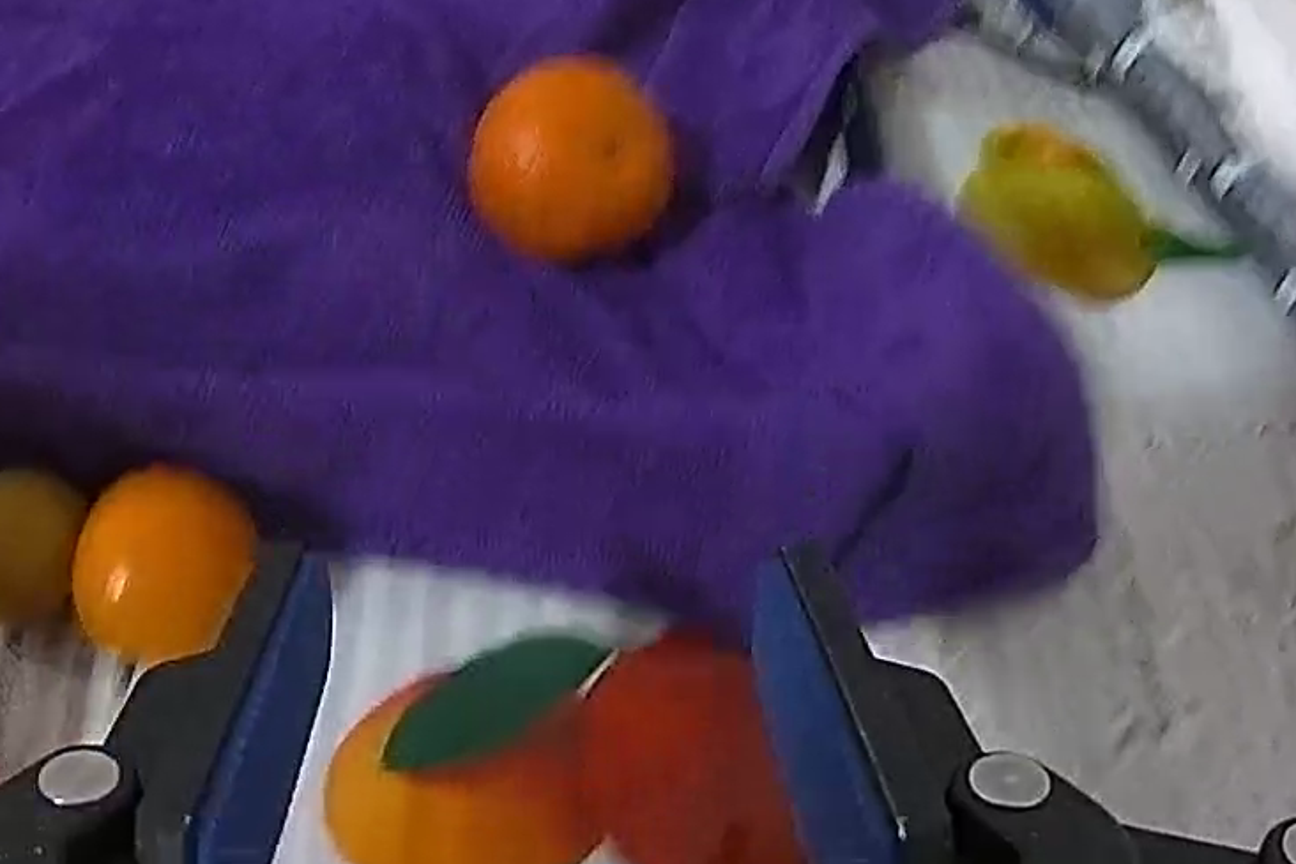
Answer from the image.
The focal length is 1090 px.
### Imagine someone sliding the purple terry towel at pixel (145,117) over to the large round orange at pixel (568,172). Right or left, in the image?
Right

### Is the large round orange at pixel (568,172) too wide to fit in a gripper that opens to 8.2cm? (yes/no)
No

